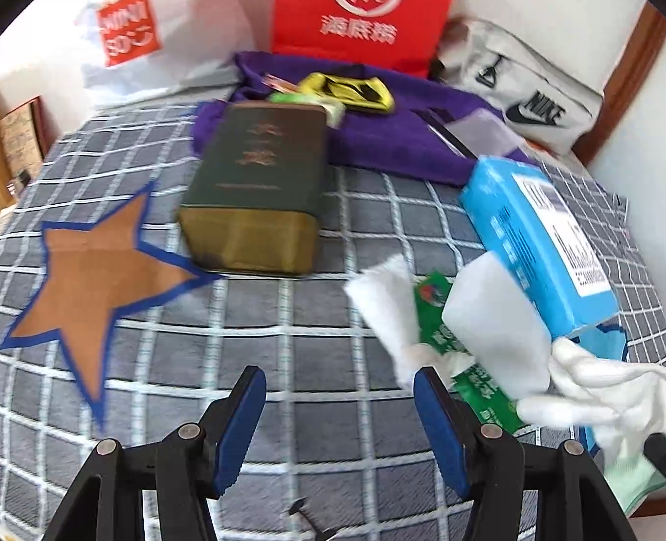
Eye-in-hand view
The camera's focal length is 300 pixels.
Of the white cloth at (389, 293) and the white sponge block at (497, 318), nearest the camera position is the white sponge block.
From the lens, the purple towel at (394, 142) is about two hundred thirty-seven millimetres away.
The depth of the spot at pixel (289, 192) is one hundred forty-eight millimetres.
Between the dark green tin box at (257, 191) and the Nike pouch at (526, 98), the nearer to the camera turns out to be the dark green tin box.
